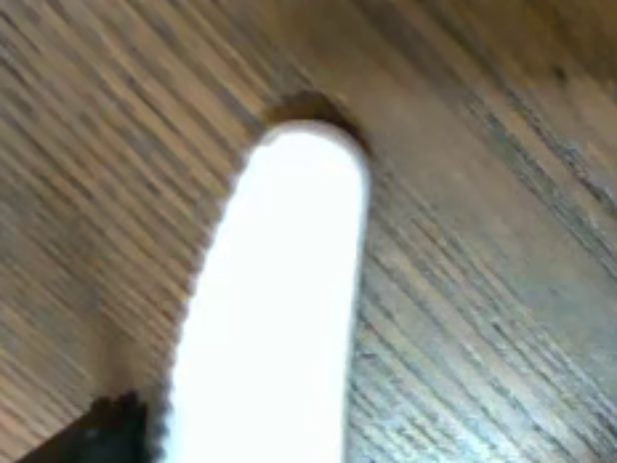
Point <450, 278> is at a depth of 8.7 centimeters.
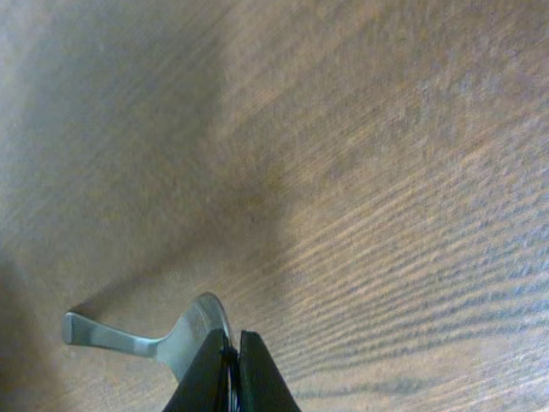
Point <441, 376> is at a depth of 15.4 centimeters.
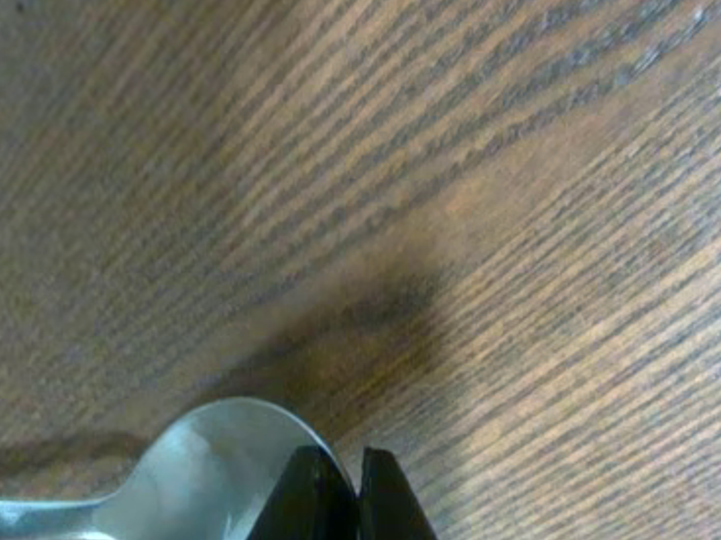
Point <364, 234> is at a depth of 10.7 centimeters.
